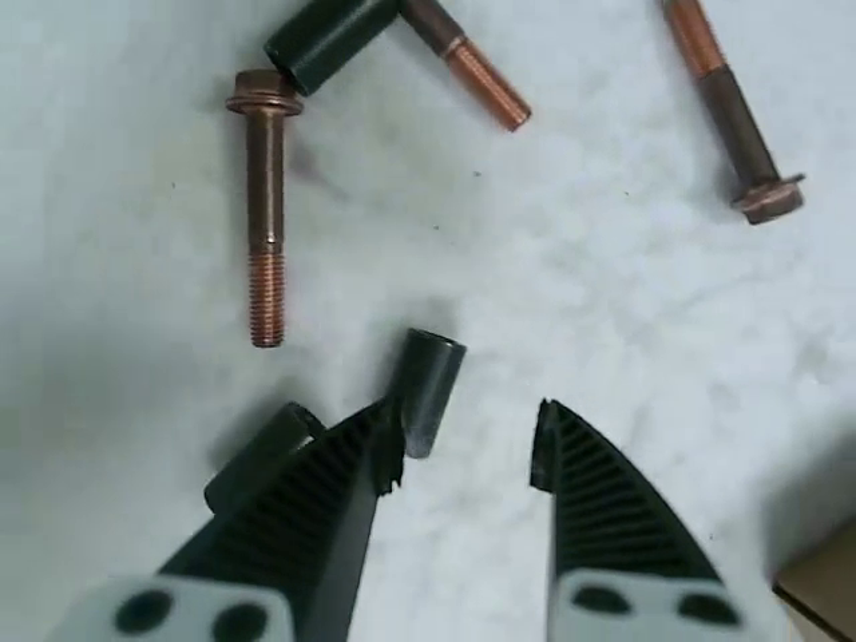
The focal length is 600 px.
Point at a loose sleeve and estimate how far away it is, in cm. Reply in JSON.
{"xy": [434, 388], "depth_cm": 15.9}
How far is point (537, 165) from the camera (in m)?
0.170
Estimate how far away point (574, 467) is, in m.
0.107
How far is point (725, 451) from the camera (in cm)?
18.2
